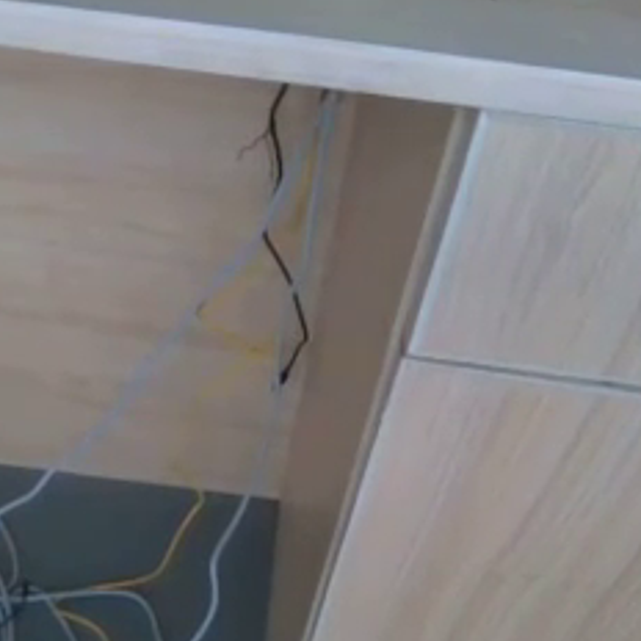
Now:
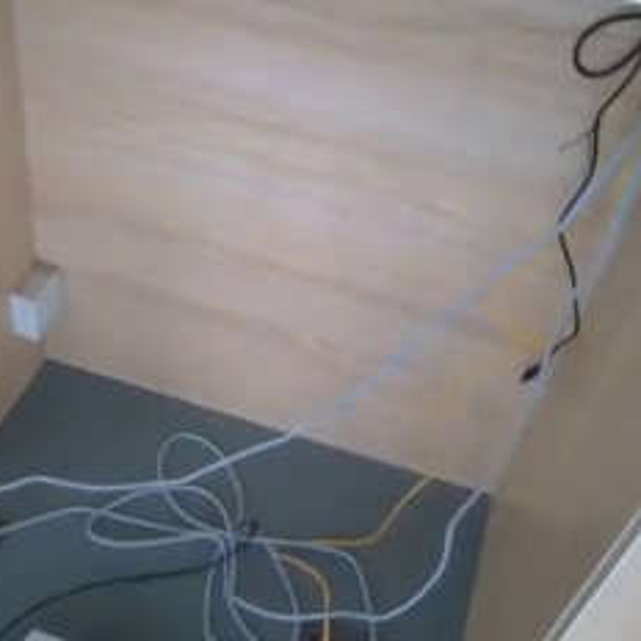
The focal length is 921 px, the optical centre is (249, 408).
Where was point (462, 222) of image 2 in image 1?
[173, 239]
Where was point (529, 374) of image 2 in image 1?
[283, 375]
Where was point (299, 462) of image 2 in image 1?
[73, 502]
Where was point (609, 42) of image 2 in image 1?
hidden
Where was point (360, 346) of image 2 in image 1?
[107, 377]
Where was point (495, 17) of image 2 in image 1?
hidden
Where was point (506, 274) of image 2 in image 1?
[232, 286]
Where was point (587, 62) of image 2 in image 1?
hidden
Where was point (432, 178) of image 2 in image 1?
[129, 198]
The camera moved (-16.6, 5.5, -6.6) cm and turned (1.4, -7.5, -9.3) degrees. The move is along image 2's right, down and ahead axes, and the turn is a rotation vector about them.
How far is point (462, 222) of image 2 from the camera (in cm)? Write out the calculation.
Match in image 1: (173, 239)
Lens distortion: small
With the camera's turn undone = (173, 239) rotated by (-1.4, 7.5, 9.3) degrees = (320, 262)
Shift in x = 320 - 462 = -142 px
Pixels from centre = 320 - 249 = 71 px
Depth = (focal length * move right - pixels from centre * move ahead) / shift = (921 * (-16.6) - 71 * (-6.6)) / (-142) = (-15288.6 - (-468.6)) / (-142) = -14820 / (-142) = 104.4 cm
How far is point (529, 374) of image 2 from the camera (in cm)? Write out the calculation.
Match in image 1: (283, 375)
Lens distortion: small
With the camera's turn undone = (283, 375) rotated by (-1.4, 7.5, 9.3) degrees = (408, 413)
Shift in x = 408 - 529 = -121 px
Pixels from centre = 408 - 249 = 159 px
Depth = (focal length * move right - pixels from centre * move ahead) / shift = (921 * (-16.6) - 159 * (-6.6)) / (-121) = (-15288.6 - (-1049.4)) / (-121) = -14239.2 / (-121) = 117.7 cm
